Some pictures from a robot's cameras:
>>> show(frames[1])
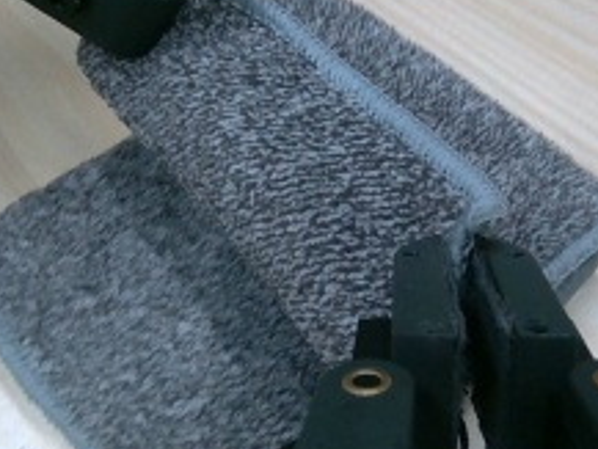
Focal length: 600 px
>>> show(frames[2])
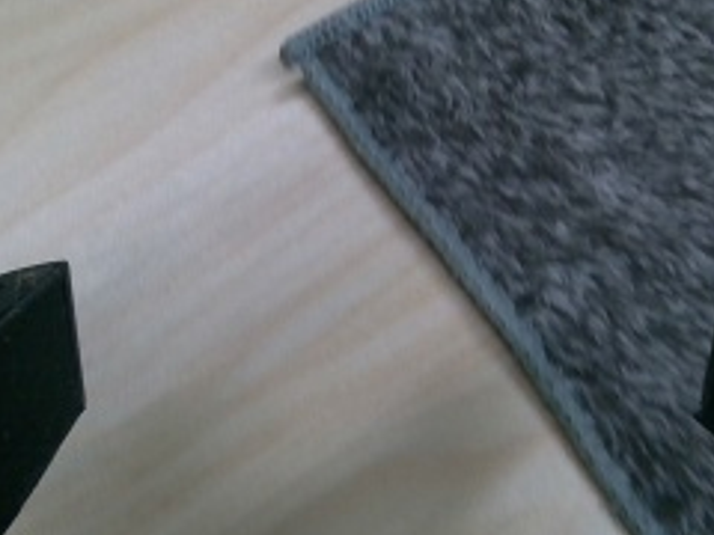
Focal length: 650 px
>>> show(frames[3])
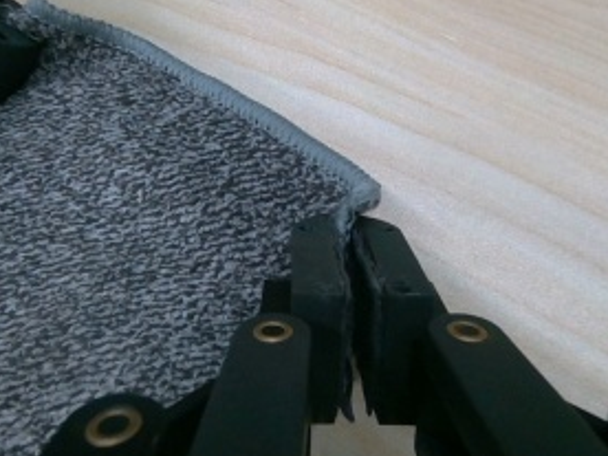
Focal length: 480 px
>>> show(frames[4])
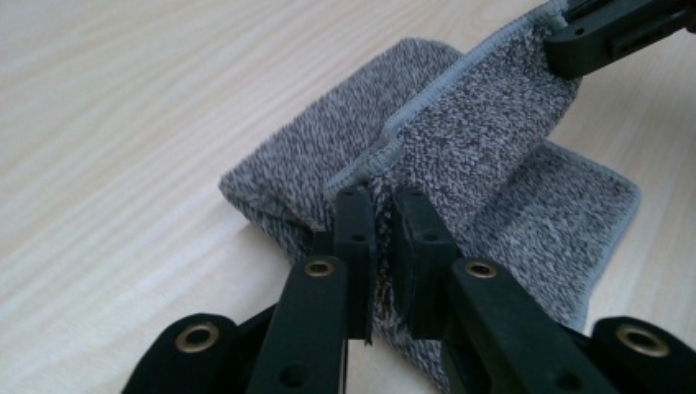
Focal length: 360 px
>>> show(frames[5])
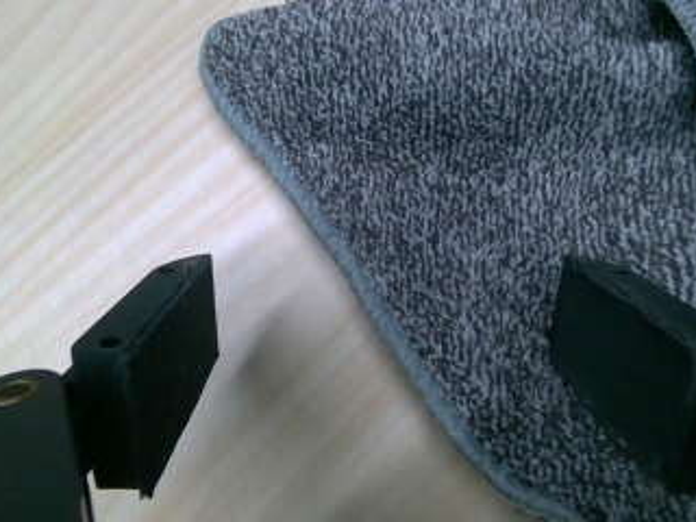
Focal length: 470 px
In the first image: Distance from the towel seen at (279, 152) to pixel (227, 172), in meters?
approximately 0.011 m
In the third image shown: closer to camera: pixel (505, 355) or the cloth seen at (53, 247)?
pixel (505, 355)
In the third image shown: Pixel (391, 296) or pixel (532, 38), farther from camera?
pixel (532, 38)
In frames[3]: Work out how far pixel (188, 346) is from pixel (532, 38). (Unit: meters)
approximately 0.126 m
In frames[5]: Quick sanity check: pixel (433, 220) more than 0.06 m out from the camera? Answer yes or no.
yes
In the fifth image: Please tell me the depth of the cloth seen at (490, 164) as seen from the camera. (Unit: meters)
approximately 0.102 m
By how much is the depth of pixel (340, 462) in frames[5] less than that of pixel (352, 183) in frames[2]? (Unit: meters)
0.037 m
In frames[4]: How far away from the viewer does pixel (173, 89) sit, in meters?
approximately 0.202 m
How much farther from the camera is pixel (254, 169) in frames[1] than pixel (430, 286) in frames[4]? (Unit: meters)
0.039 m
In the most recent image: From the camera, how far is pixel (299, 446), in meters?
approximately 0.107 m
